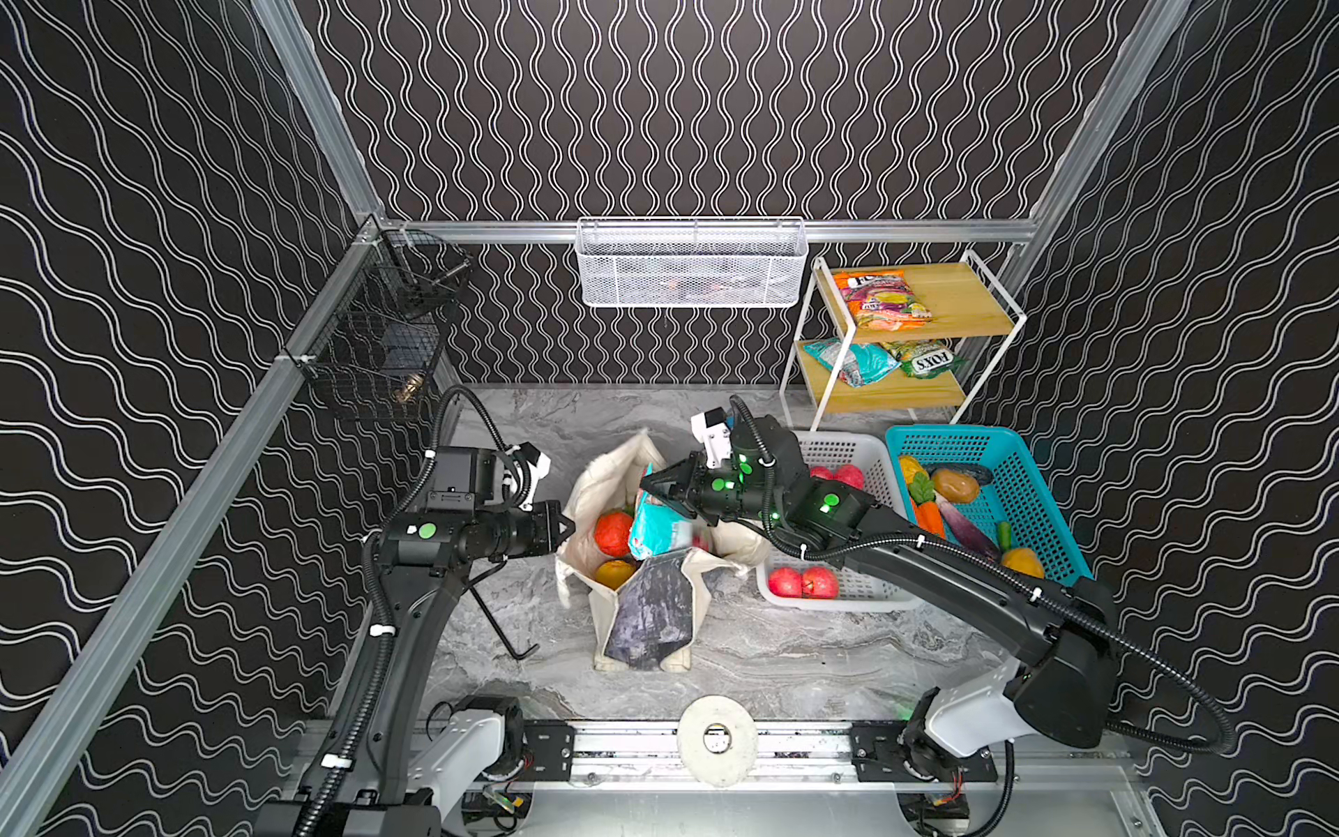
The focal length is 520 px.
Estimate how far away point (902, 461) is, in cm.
102.4
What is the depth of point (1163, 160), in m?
0.714
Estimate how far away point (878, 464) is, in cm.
98.4
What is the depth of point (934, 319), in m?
0.841
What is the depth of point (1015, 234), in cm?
95.0
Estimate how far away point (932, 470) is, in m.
1.035
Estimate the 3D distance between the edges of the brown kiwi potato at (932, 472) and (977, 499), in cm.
9.6
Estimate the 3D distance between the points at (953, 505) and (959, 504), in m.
0.025
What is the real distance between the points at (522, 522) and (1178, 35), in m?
1.078
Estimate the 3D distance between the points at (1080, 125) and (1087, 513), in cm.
61.7
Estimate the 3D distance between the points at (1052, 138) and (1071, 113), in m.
0.038
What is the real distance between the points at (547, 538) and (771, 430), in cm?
29.8
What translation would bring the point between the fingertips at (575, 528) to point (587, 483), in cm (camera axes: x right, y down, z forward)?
1.3, -6.1, 2.9
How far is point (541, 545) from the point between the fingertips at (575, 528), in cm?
10.6
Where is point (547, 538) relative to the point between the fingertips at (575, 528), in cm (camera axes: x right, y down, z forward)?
-1.3, -0.6, -10.9
